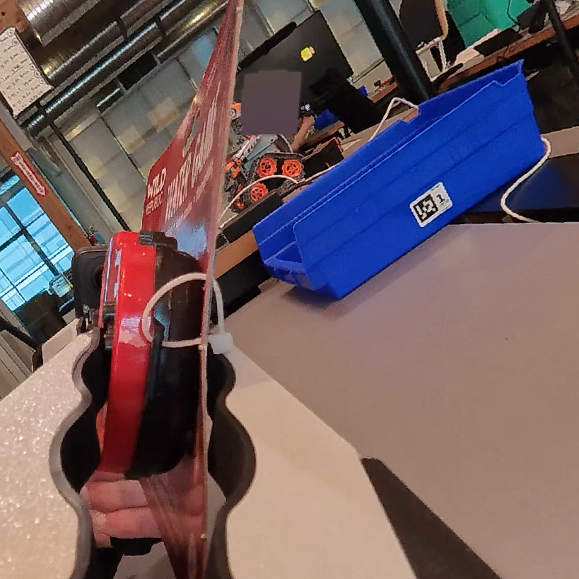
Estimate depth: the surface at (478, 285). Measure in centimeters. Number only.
52.7
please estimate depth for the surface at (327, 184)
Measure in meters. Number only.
0.872
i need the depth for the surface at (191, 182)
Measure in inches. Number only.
6.1
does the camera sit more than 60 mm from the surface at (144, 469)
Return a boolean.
true
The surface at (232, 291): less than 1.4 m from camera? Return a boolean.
true
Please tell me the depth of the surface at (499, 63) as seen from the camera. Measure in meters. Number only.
2.876
